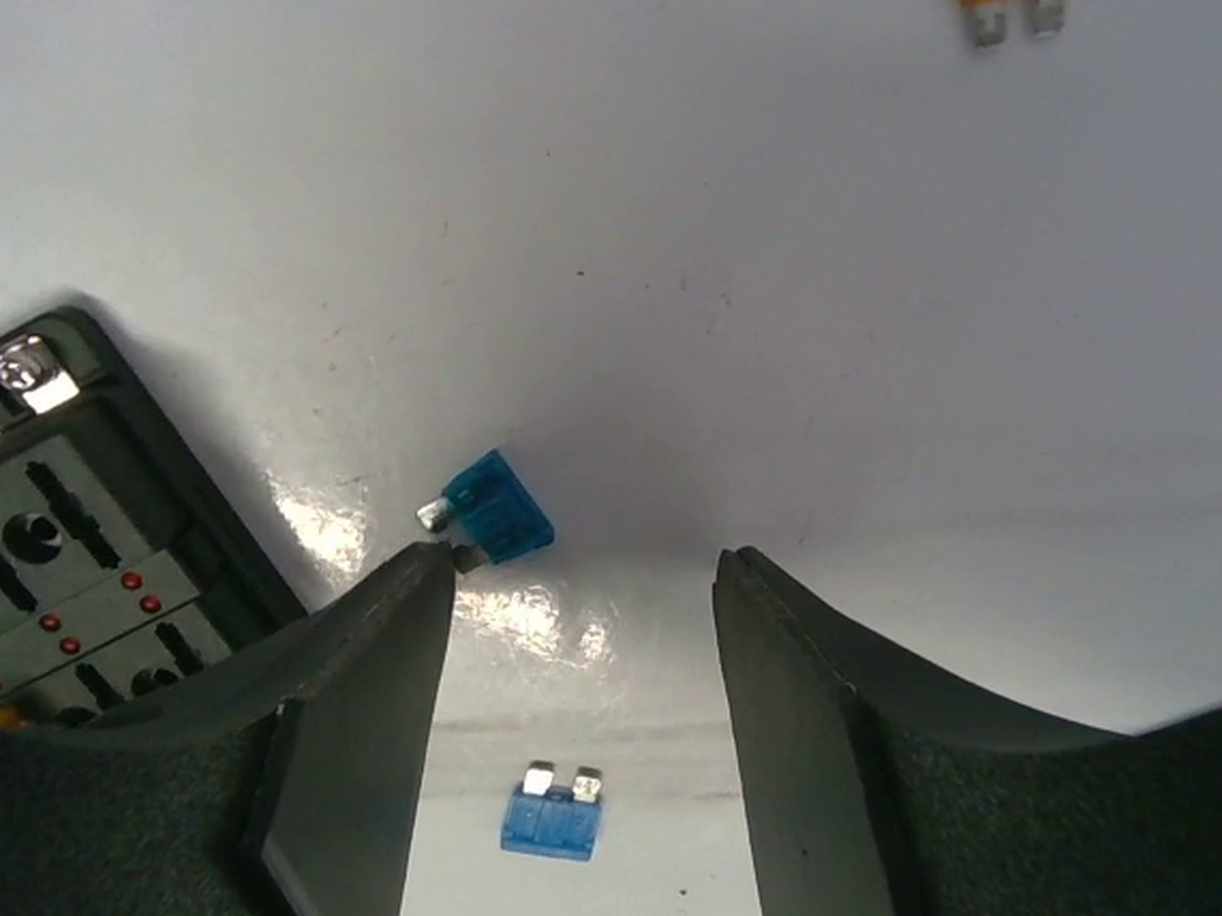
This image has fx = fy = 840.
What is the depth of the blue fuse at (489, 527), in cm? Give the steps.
Physical size: about 1.8 cm
Edge pixels: (454, 478), (513, 560)
Apparent size = sqrt((513 - 454)^2 + (560 - 478)^2) = 101 px
Depth = focal length * physical size / apparent size = 840 * 1.8 / 101 = 15.0 cm
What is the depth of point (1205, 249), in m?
0.143
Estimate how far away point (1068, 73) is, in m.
0.132
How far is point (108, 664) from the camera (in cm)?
13.1
